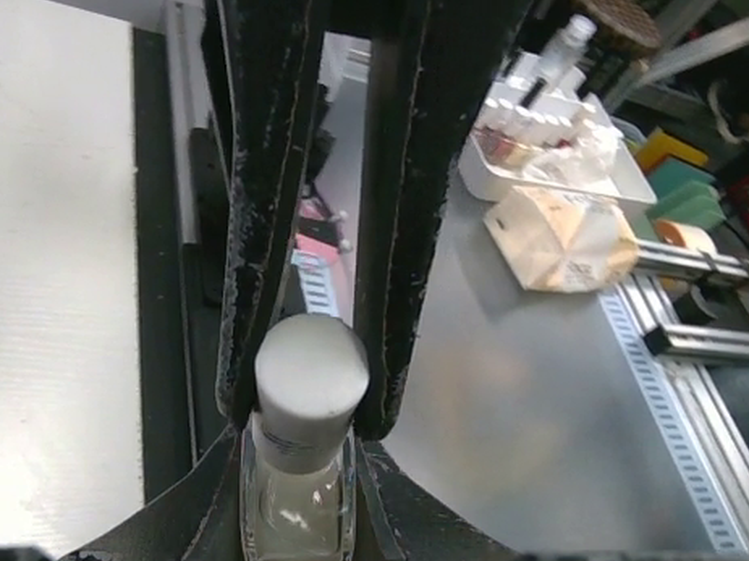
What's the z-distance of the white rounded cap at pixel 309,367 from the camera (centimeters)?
About 8.7 centimeters from the camera.
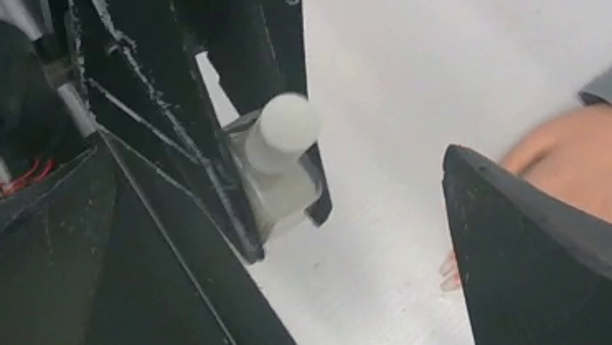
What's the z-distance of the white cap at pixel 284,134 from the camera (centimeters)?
About 16.8 centimeters from the camera.
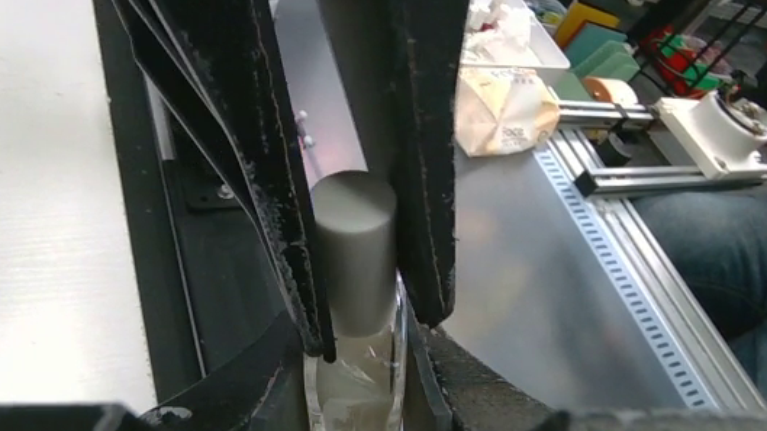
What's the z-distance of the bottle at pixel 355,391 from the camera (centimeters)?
About 11.8 centimeters from the camera.
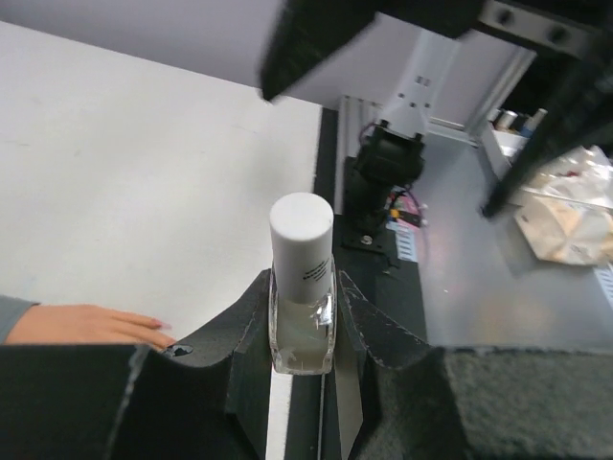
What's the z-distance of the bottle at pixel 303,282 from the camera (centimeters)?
About 9.4 centimeters from the camera.
